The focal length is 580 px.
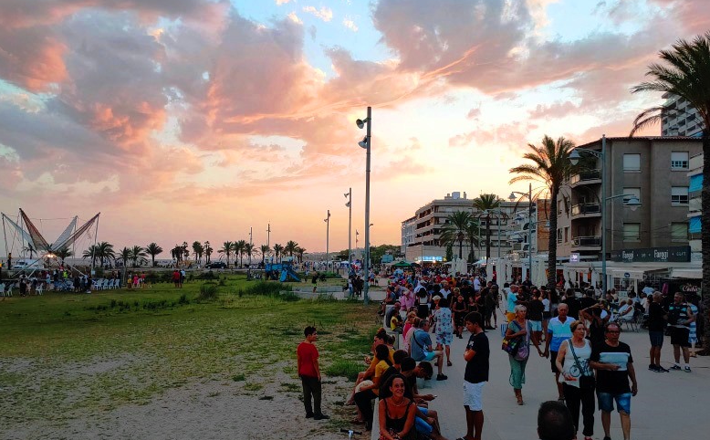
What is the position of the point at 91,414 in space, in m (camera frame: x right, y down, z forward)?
(-4.44, 3.28, 9.60)

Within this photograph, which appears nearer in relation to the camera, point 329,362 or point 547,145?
point 329,362

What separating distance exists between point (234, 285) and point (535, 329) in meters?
41.3

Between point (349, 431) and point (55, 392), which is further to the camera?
point (55, 392)

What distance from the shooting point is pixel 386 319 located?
20.1 metres

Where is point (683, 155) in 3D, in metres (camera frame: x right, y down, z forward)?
(26.56, -5.20, 47.74)

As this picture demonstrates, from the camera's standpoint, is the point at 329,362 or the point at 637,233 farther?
the point at 637,233

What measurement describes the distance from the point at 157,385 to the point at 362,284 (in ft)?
98.9

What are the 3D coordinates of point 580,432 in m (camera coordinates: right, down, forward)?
(3.10, 2.92, 8.08)

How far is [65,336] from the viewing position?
19249mm

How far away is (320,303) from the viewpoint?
111 feet

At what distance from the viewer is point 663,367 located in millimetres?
13598

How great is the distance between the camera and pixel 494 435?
7968 mm

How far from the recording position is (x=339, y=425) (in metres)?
9.07

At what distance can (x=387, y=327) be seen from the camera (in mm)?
19617

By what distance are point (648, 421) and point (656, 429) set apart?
482mm

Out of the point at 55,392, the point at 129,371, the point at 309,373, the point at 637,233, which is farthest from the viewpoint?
the point at 637,233

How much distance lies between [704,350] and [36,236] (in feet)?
221

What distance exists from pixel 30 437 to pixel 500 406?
7.28 metres

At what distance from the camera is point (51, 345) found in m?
17.2

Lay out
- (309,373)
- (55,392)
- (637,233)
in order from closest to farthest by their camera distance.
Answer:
(309,373)
(55,392)
(637,233)

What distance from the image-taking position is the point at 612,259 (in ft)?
131

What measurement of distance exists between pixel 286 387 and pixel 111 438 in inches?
162
